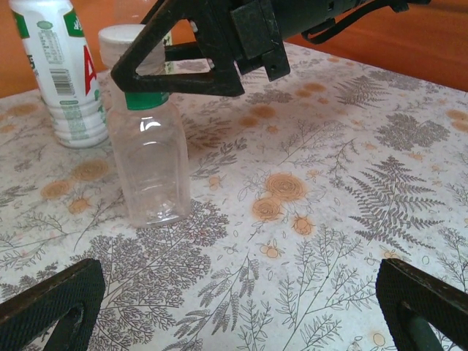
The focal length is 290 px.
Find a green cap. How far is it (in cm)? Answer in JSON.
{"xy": [139, 102], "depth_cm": 19.6}
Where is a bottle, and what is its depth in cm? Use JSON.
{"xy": [47, 23], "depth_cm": 26.4}
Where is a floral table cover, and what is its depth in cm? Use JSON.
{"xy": [330, 171], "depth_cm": 33.8}
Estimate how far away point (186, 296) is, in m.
0.216
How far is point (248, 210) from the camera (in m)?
0.286
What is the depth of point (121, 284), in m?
0.221
